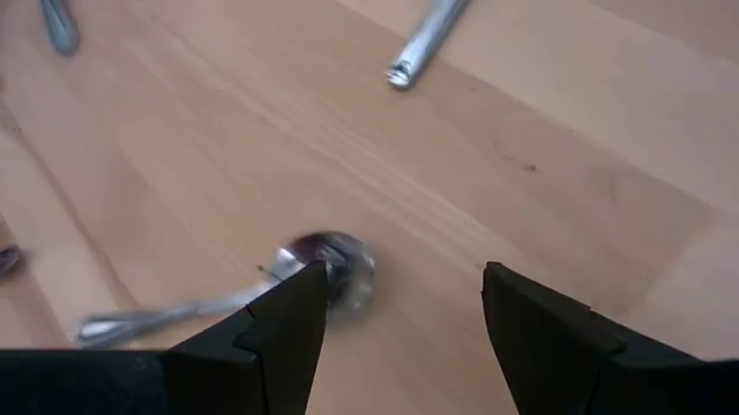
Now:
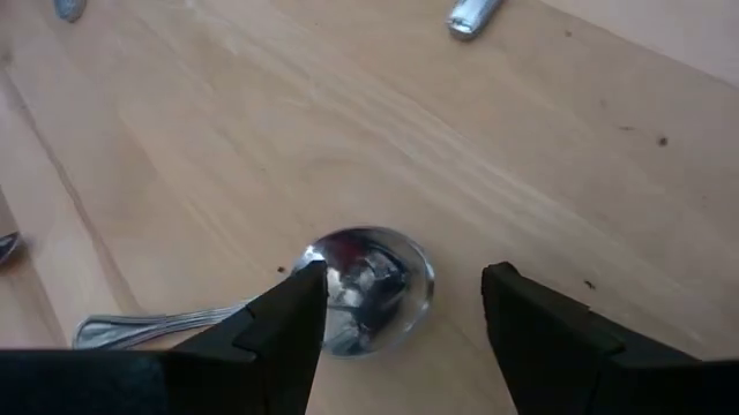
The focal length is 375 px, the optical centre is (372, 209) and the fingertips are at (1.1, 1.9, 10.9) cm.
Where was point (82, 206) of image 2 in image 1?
[80, 221]
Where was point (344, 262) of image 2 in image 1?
[309, 258]
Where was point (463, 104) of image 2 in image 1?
[399, 138]
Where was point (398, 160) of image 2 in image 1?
[351, 180]
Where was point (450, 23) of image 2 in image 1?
[390, 76]
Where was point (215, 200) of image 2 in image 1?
[202, 211]
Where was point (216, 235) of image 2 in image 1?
[203, 241]
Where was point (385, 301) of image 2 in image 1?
[340, 286]
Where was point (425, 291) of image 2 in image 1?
[367, 277]
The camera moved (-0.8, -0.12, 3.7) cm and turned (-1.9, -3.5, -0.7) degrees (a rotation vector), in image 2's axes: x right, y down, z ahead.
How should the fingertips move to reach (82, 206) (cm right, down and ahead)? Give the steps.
Same point in image 1: (80, 221)
Lens distortion: small
With the camera's turn undone = (80, 221) rotated by (1.9, 3.5, 0.7) degrees = (115, 205)
Shift in x = 115 - 82 = 33 px
Pixels from centre = 115 - 372 = -257 px
Depth = (focal length * move right - pixels from centre * move ahead) / shift = (375 * (-0.8) - (-257) * 3.7) / 33 = (-300 - (-950.9)) / 33 = 650.9 / 33 = 19.7 cm
Right of the camera: about -15.4 cm
Down from the camera: about -0.1 cm
Offset = (right, down, depth) - fingertips = (-15.4, -0.1, 19.7) - (1.1, 1.9, 10.9) = (-16.5, -2.0, 8.8) cm
Between the fingers? no
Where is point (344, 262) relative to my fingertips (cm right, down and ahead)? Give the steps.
Same point in image 1: (309, 258)
Lens distortion: small, but the parallax is too slight for a reliable depth
Depth by eye: about 11.6 cm
Right of the camera = (x - centre x) * depth / focal length = (344 - 372) * 11.6 / 375 = -0.9 cm
Down from the camera = (y - centre y) * depth / focal length = (262 - 209) * 11.6 / 375 = 1.6 cm
Offset = (right, down, depth) - fingertips = (-0.9, 1.6, 11.6) - (1.1, 1.9, 10.9) = (-2.0, -0.3, 0.7) cm
Between the fingers? maybe
